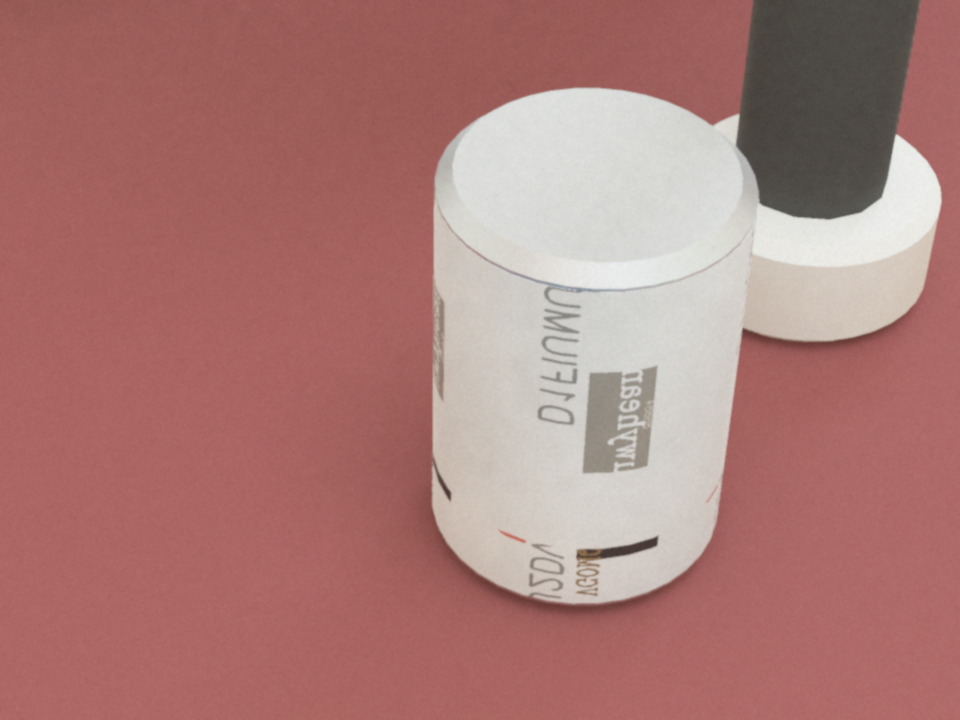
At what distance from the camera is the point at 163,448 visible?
1.886ft

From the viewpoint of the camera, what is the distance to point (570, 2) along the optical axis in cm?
74.4

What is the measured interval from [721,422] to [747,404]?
7.8 centimetres

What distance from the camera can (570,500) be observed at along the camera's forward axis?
19.93 inches

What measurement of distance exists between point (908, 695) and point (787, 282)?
130mm

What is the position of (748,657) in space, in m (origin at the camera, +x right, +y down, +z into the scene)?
(0.066, 0.073, 0.524)

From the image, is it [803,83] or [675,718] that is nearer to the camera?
[675,718]

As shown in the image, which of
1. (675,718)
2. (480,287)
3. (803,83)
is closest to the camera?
(480,287)

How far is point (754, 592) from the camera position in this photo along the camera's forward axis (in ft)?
1.773

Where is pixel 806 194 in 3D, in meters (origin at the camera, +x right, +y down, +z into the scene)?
(0.090, -0.046, 0.593)

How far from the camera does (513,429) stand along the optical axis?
1.630 ft

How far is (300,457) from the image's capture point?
22.57 inches

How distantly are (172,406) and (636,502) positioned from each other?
5.74 inches

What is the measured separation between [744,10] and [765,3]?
17.8 cm

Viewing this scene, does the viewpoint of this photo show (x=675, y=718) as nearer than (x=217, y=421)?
Yes

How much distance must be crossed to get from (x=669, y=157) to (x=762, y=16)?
96 millimetres

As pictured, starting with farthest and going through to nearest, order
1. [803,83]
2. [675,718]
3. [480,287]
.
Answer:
[803,83]
[675,718]
[480,287]

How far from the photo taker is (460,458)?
51.8 cm

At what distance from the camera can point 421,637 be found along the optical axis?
1.729ft

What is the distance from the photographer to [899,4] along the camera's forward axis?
1.825ft

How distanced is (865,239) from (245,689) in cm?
21.2

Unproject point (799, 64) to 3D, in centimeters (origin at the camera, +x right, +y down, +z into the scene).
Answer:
(8.5, -7.8, 56.8)

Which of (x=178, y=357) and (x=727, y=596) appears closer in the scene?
(x=727, y=596)
